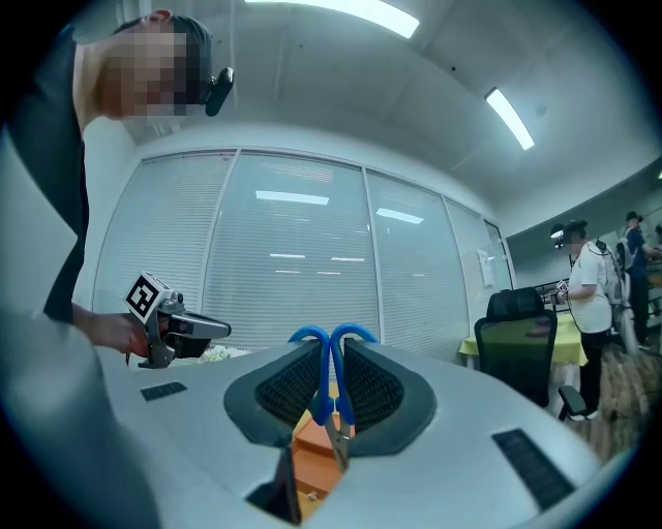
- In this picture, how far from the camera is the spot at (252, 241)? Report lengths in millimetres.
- ~896 mm.
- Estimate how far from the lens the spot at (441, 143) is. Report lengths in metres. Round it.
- ~1.94 m.
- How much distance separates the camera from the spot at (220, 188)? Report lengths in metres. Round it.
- ~0.92 m.
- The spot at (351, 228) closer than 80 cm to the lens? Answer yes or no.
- No.
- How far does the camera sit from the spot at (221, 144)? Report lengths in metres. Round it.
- ~1.00 m.
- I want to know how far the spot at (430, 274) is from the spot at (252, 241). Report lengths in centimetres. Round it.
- ~140 cm.
